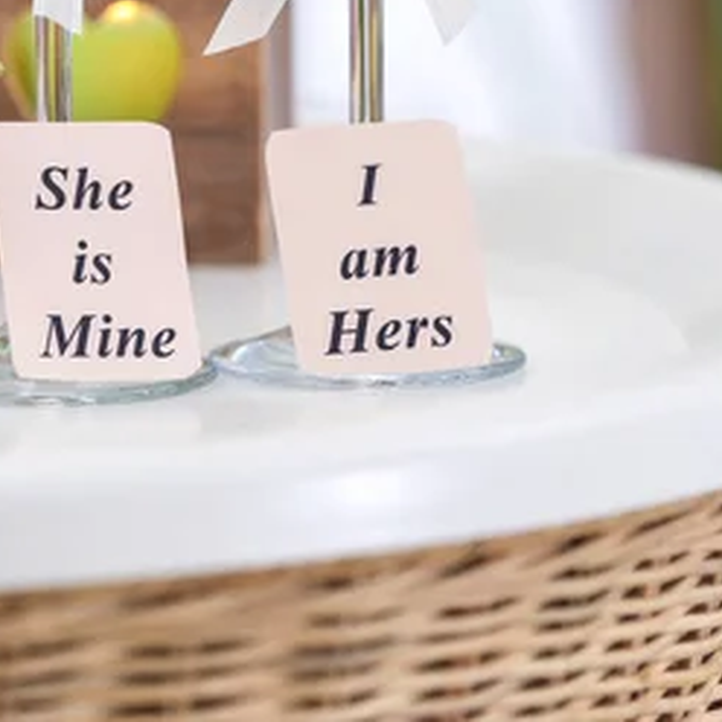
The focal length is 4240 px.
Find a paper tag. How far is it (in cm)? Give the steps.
Location: (379, 248)
Edges: (342, 129), (417, 371)
Apparent size = sqrt((417 - 342)^2 + (371 - 129)^2) = 253 px
True size ≈ 5.1 cm
Distance = focal length * true size / apparent size = 4240 * 5.1 / 253 = 85.5 cm
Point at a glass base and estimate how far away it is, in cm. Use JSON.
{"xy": [16, 391], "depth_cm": 84.9}
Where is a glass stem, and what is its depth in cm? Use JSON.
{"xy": [365, 18], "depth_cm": 87.7}
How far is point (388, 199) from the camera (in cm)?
86.0
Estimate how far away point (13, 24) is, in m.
0.99
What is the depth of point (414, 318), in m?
0.86
